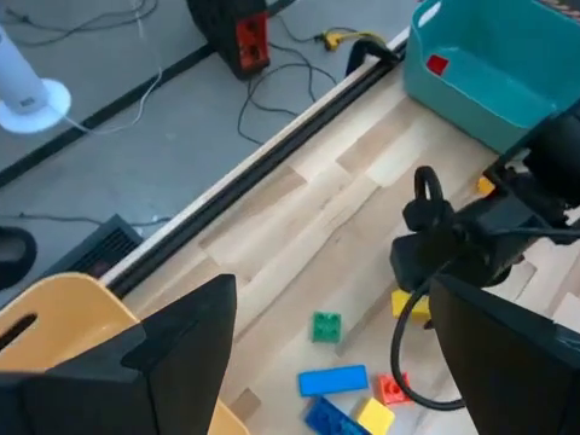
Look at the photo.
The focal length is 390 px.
Operator: Is the blue bar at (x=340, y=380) to the right or left of the gripper in the image?
Robot: right
Operator: hand left of the yellow block at (x=377, y=415)? Answer yes or no.
Robot: yes
Operator: Which vertical image direction should the gripper follow to keep its distance from the yellow block at (x=377, y=415)?
Robot: up
